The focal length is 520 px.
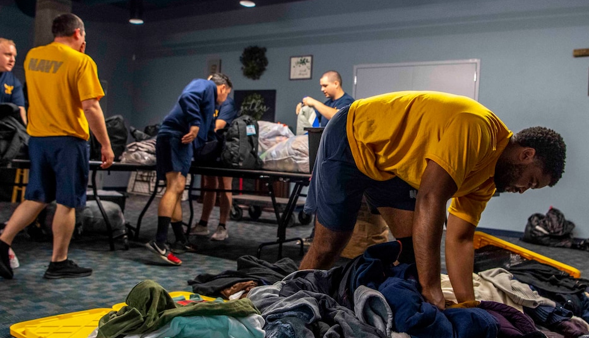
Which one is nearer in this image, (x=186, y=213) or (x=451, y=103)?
(x=451, y=103)

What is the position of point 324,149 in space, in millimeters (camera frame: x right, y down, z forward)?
(126, -80, 2196)

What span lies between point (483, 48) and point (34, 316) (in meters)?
5.97

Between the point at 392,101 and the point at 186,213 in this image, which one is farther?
the point at 186,213

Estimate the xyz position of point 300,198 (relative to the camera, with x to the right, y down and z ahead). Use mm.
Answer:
(98, 450, 7809)

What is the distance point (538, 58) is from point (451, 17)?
4.18ft

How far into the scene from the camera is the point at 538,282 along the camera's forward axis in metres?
2.72

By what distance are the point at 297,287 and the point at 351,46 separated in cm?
641

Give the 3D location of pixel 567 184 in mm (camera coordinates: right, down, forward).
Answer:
(3285, 185, 6127)

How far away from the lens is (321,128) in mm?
3405

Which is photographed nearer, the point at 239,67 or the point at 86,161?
the point at 86,161

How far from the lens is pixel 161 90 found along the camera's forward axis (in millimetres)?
10134

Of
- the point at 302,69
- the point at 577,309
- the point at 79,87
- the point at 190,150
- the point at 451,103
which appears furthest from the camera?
the point at 302,69

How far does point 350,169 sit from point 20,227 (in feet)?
7.06

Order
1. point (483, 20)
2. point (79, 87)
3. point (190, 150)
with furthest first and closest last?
point (483, 20) > point (190, 150) > point (79, 87)

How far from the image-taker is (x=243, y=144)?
4409 millimetres

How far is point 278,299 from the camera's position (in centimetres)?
177

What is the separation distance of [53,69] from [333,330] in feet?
8.22

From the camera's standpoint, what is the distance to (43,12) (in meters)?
8.16

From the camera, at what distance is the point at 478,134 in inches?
68.8

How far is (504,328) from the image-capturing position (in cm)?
165

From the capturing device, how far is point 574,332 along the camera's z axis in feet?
7.15

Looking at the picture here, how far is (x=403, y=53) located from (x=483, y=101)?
131cm
